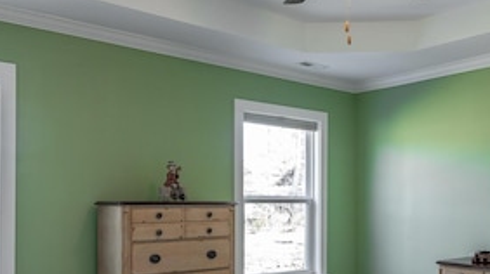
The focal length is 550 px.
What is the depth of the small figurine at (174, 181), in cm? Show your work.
Edges: (167, 161), (174, 201)
Physical size ~ 28.5 cm
Apparent size = sqrt((174 - 167)**2 + (201 - 161)**2) = 41 px
Depth = focal length * physical size / apparent size = 550 * 28.5 / 41 = 382.3 cm
